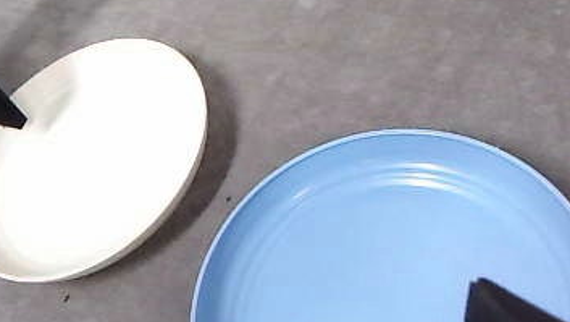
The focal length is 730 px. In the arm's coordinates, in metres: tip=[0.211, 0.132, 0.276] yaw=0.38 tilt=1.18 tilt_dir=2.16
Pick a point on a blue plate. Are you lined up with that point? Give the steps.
Blue plate: at (406, 317)
Where the gripper would land if it went straight down: below the image
Gap right in the image ≈ -0.003 m
Gap up in the image ≈ 0.119 m
Image right, in the arm's axes = (cos(yaw), sin(yaw)) = (cos(0.38), sin(0.38)) = (0.929, 0.371)
Image up, in the arm's axes = (-sin(yaw), cos(yaw)) = (-0.371, 0.929)
Move = gap right × image right + gap up × image up = -0.003 × (0.929, 0.371) + 0.119 × (-0.371, 0.929) = (-0.047, 0.109) m
New position = tip + move = (0.211, 0.132) + (-0.047, 0.109) = (0.164, 0.241) m
Length of the move = √((-0.047)² + 0.109²) = 0.119 m
Lined up (within 0.02 m)? 0.119 ≥ 0.02, so no
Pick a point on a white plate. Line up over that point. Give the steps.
White plate: at (81, 156)
Where the gripper would land if it went straight down: below the image
Gap right in the image ≈ -0.203 m
Gap up in the image ≈ 0.287 m
Image right, in the arm's axes = (cos(yaw), sin(yaw)) = (cos(0.38), sin(0.38)) = (0.929, 0.371)
Image up, in the arm's axes = (-sin(yaw), cos(yaw)) = (-0.371, 0.929)
Move = gap right × image right + gap up × image up = -0.203 × (0.929, 0.371) + 0.287 × (-0.371, 0.929) = (-0.295, 0.191) m
New position = tip + move = (0.211, 0.132) + (-0.295, 0.191) = (-0.084, 0.323) m
Length of the move = √((-0.295)² + 0.191²) = 0.351 m
Lined up already (within 0.02 m)? 0.351 ≥ 0.02, so no
